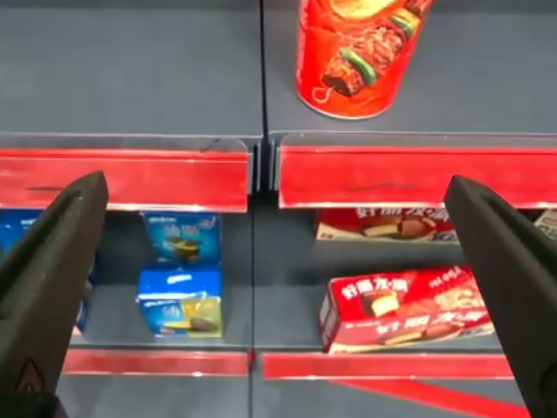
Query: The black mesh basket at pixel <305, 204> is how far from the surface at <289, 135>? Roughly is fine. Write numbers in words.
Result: not in this picture
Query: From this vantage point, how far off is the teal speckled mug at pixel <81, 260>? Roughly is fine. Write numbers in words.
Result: not in this picture
